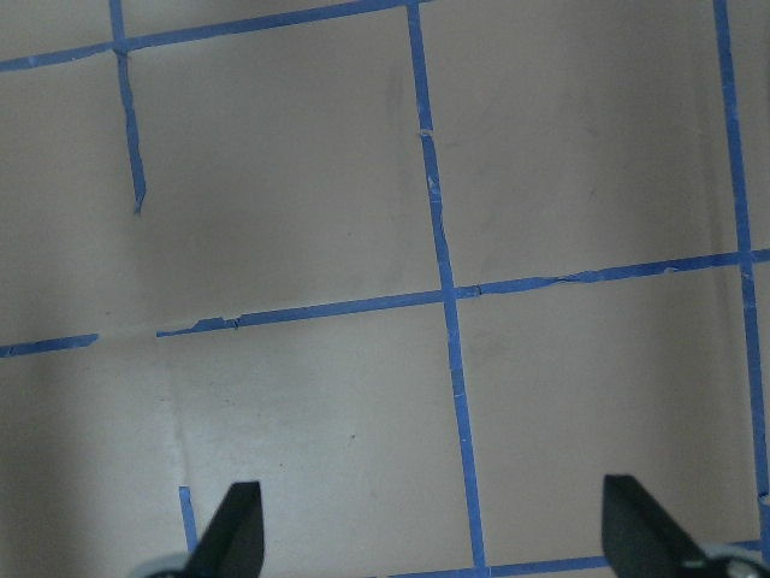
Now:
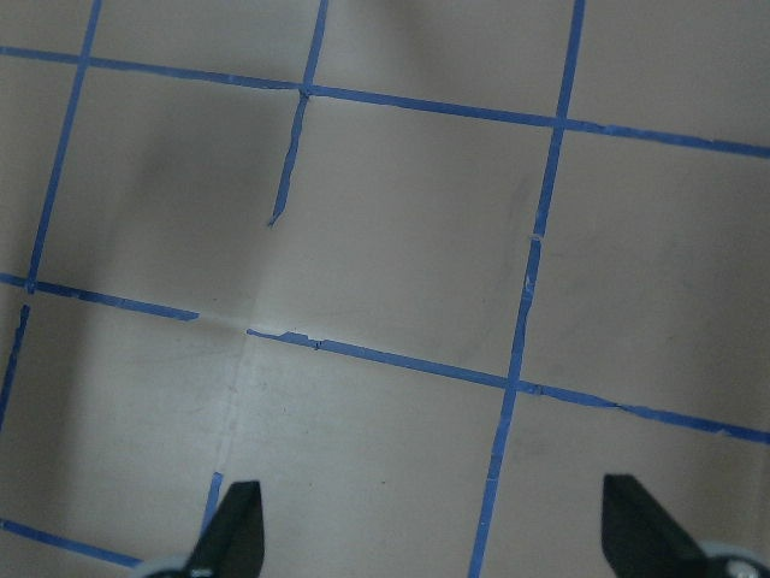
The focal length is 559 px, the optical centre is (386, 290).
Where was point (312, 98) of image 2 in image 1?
[131, 54]
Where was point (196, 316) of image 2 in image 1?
[96, 337]
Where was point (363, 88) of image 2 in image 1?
[184, 25]
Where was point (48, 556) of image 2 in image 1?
out of view
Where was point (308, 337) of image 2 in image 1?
[223, 319]
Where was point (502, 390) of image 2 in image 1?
[440, 304]
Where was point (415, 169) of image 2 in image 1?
[273, 99]
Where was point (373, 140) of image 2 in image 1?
[216, 81]
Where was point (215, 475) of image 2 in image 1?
[181, 489]
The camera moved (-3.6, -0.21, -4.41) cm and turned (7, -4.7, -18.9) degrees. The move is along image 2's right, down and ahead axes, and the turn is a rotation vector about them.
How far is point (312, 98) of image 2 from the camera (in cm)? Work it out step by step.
Match in image 1: (131, 54)
Lens distortion: small
With the camera's turn undone = (131, 54) rotated by (-7, 4.7, 18.9) degrees = (266, 79)
Parallax in x = 266 - 312 = -46 px
Pixels from centre = 266 - 386 = -120 px
Depth = (focal length * move right - pixels from centre * move ahead) / parallax = (559 * (-3.6) - (-120) * (-4.41)) / (-46) = (-2012.4 - 529.2) / (-46) = -2541.6 / (-46) = 55.3 cm
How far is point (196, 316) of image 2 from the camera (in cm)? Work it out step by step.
Match in image 1: (96, 337)
Lens distortion: small
With the camera's turn undone = (96, 337) rotated by (-7, 4.7, 18.9) degrees = (139, 315)
Parallax in x = 139 - 196 = -57 px
Pixels from centre = 139 - 386 = -247 px
Depth = (focal length * move right - pixels from centre * move ahead) / parallax = (559 * (-3.6) - (-247) * (-4.41)) / (-57) = (-2012.4 - 1089.27) / (-57) = -3101.67 / (-57) = 54.4 cm
